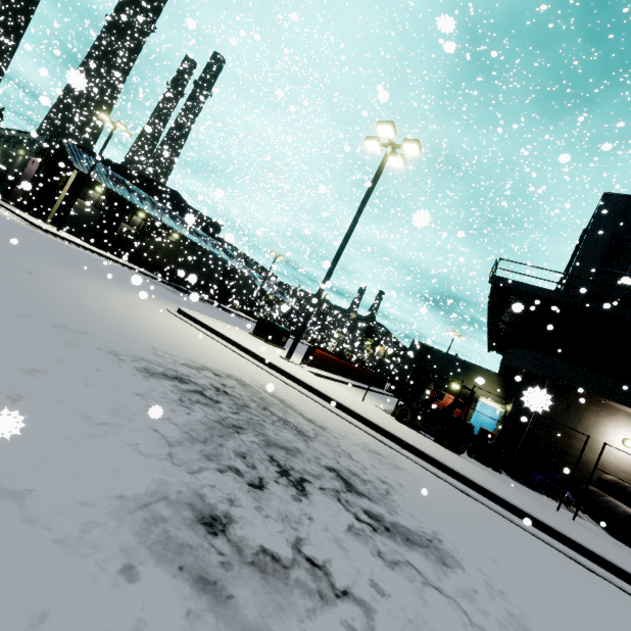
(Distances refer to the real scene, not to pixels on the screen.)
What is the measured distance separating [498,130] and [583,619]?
8739 millimetres

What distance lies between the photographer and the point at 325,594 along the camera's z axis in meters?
2.13

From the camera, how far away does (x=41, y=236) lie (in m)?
18.0

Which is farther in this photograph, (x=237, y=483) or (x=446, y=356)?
(x=446, y=356)

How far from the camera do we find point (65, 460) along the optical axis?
7.25 ft

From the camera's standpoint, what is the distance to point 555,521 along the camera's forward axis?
697 centimetres

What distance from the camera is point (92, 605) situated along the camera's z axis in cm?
142

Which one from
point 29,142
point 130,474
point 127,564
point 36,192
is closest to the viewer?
point 127,564

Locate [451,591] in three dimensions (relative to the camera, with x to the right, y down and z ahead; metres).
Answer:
(1.21, 2.47, 2.89)

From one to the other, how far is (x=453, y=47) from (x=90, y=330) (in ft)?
22.0

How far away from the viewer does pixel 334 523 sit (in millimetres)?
3094

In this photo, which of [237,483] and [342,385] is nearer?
[237,483]

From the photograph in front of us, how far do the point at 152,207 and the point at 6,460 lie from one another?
132ft

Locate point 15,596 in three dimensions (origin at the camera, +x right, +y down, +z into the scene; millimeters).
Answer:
(-1221, 1148, 1326)

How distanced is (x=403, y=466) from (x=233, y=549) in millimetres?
5127

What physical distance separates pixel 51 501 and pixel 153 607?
845 millimetres

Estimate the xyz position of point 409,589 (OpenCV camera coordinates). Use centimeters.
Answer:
(77, 223, 263)

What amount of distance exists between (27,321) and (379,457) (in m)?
6.04

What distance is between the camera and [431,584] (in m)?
2.84

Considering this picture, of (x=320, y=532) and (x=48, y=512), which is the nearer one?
(x=48, y=512)

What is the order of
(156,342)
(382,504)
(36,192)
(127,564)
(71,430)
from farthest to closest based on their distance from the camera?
1. (36,192)
2. (156,342)
3. (382,504)
4. (71,430)
5. (127,564)

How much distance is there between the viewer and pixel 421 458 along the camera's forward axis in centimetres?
755

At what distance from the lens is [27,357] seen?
3.39 meters
